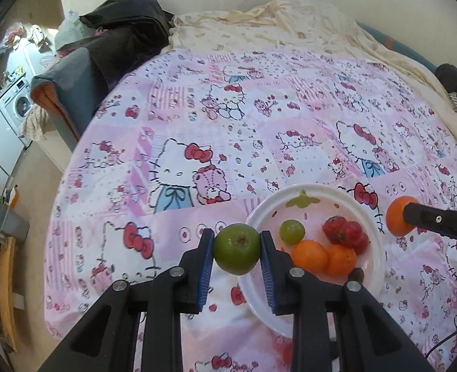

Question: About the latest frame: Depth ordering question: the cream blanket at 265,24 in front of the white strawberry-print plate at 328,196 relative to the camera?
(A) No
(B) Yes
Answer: (A) No

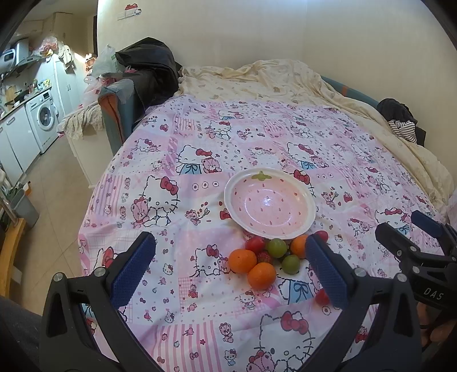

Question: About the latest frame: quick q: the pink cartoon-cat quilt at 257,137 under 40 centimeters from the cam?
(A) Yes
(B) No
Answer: (B) No

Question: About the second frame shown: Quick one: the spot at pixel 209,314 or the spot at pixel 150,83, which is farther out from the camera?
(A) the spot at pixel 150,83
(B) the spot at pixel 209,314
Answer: (A) the spot at pixel 150,83

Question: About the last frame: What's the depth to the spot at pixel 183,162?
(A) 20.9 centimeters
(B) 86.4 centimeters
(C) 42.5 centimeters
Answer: (C) 42.5 centimeters

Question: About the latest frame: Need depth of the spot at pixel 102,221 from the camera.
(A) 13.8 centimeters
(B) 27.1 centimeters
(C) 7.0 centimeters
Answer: (B) 27.1 centimeters

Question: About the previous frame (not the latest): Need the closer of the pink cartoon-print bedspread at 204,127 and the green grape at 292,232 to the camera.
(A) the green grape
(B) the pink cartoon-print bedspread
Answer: (A) the green grape

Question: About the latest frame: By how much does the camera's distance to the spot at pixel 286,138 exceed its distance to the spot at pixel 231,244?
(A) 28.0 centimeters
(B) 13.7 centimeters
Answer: (A) 28.0 centimeters

